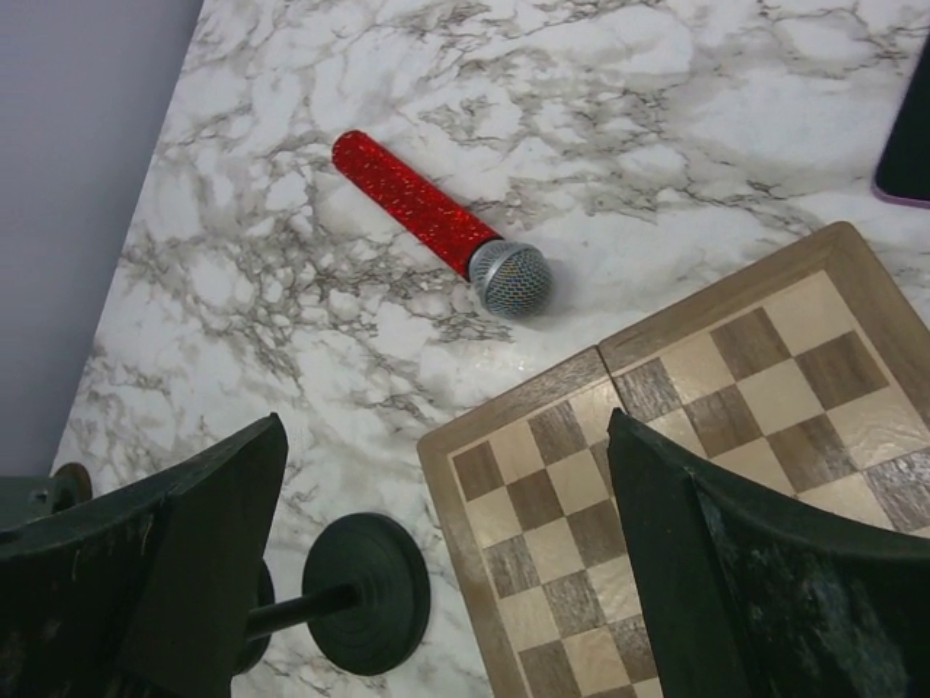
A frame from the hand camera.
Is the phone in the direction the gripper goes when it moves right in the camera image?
yes
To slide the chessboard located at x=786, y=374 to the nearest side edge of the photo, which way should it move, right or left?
right
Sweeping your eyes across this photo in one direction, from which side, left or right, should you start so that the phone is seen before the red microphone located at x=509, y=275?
right
